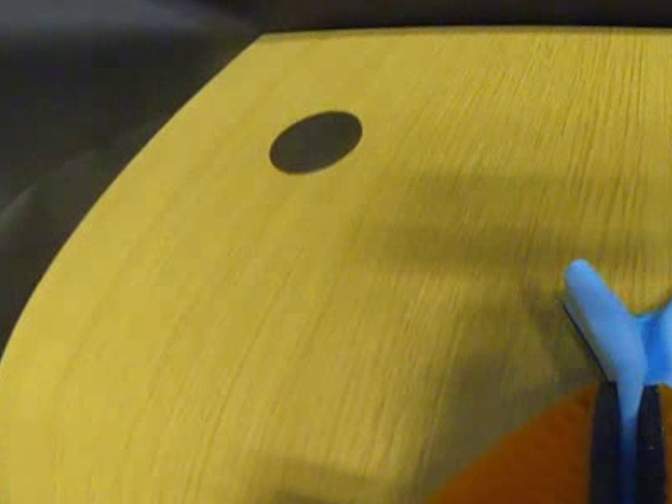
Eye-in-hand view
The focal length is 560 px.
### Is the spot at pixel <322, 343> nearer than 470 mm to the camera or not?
Yes.

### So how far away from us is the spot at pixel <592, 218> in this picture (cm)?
18.0 cm.

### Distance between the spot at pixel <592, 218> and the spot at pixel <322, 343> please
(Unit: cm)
11.0 cm.

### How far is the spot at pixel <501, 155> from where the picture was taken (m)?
0.213 m.

